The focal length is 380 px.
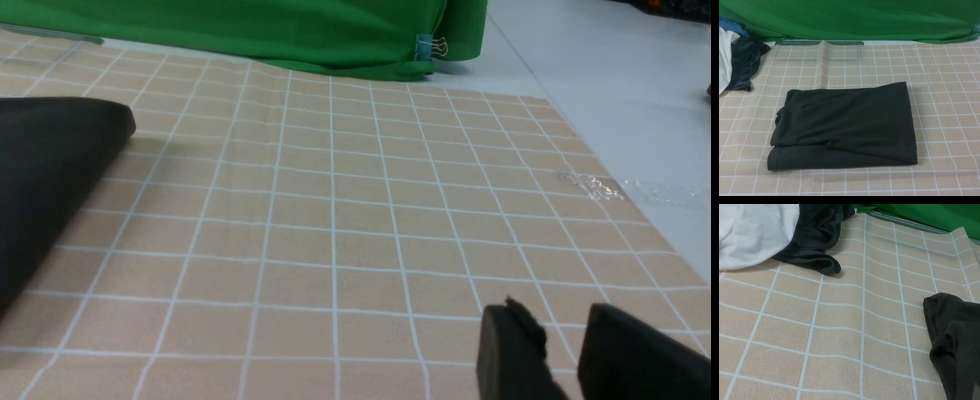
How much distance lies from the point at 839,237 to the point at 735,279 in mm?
190

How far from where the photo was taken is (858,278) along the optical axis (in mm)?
446

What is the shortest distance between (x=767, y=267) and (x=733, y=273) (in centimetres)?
4.0

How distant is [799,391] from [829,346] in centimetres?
6.1

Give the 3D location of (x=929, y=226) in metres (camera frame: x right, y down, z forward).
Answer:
(0.136, -0.129, 0.653)

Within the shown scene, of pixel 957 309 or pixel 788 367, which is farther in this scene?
pixel 957 309

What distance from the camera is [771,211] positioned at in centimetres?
43.2

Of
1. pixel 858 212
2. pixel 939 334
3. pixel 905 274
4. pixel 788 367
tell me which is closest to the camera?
pixel 788 367

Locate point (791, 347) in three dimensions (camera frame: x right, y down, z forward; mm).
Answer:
(-49, 38, 323)

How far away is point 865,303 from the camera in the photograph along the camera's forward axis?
1.336 feet

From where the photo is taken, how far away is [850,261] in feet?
1.551

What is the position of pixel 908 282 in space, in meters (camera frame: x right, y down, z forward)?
(0.073, -0.024, 0.474)

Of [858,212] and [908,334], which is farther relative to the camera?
[858,212]

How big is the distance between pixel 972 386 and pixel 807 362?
5.24 inches

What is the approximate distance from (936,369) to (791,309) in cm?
14.7

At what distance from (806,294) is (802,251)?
0.075 meters

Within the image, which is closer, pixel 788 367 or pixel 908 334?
pixel 788 367

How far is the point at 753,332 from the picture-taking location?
1.067 ft

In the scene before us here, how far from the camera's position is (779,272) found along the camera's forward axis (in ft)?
1.353

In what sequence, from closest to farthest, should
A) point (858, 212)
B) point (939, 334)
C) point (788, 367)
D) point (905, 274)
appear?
point (788, 367)
point (939, 334)
point (905, 274)
point (858, 212)

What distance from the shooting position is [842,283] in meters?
0.427

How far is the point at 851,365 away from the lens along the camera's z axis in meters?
0.322

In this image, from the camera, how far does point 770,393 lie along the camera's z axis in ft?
0.907
